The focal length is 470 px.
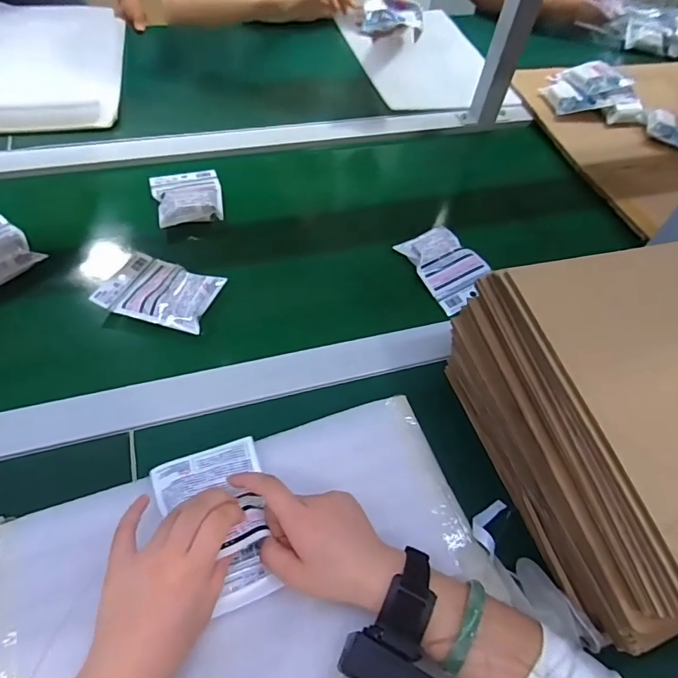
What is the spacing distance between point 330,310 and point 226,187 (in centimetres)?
52.4

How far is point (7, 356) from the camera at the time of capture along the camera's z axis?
69.3 centimetres

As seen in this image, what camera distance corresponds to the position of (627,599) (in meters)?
0.322

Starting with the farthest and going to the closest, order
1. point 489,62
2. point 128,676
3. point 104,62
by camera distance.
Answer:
point 104,62 → point 489,62 → point 128,676

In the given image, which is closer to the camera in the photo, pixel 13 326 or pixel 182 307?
pixel 182 307

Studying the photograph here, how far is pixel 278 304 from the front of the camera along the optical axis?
876 mm

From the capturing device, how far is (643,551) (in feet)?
1.025

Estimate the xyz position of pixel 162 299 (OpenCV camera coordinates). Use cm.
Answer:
(-20.8, -4.6, 55.5)

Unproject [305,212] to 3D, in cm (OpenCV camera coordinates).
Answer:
(-8.5, -32.2, 119.8)

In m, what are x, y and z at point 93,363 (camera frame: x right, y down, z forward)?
(-0.409, 0.042, 0.785)

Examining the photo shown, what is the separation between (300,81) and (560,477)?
83.9cm

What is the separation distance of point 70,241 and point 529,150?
2.670ft

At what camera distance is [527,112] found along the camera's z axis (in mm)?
874

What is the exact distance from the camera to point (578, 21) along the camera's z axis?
42.47 inches

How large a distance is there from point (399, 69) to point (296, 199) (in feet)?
1.222

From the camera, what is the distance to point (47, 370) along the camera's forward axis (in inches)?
29.24

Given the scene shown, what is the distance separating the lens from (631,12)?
41.61 inches

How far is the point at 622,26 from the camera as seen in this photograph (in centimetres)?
107.9

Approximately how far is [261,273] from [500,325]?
54.8cm

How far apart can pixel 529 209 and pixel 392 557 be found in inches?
29.43

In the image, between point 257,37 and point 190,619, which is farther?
point 257,37

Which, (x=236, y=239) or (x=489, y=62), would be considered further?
(x=236, y=239)

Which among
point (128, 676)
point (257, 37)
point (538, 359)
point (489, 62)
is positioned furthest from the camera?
point (257, 37)
